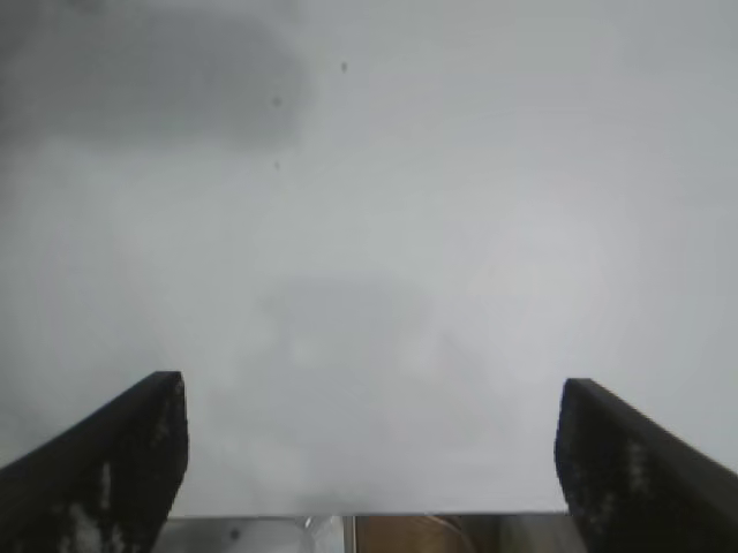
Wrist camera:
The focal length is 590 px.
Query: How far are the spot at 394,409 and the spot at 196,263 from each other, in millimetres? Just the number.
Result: 135
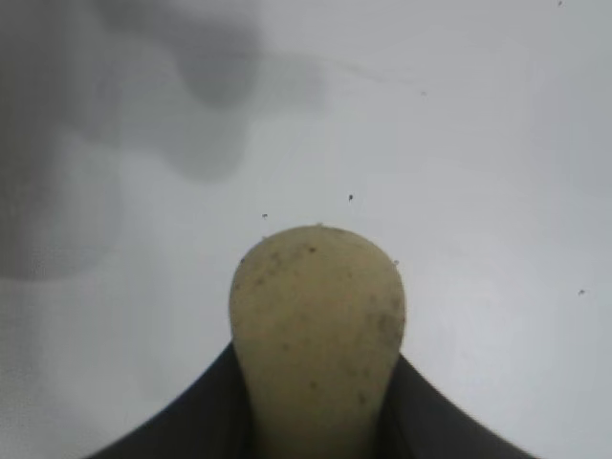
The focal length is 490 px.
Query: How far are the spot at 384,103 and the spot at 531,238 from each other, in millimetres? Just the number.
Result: 107
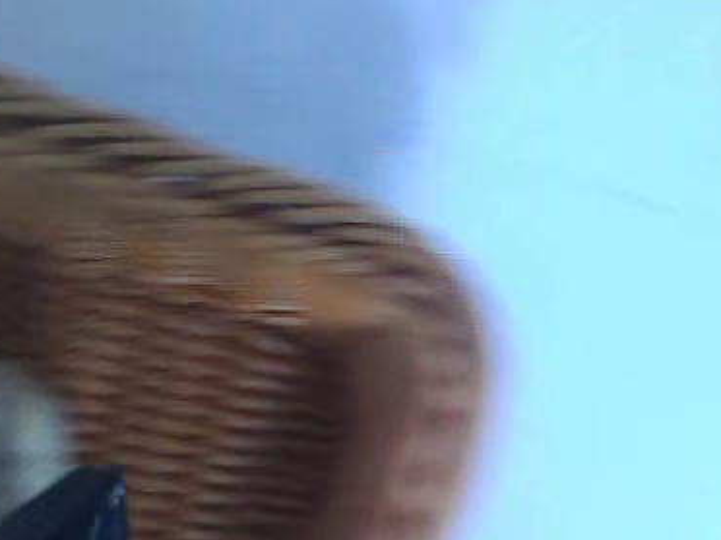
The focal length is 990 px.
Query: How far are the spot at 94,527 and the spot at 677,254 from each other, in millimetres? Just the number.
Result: 192
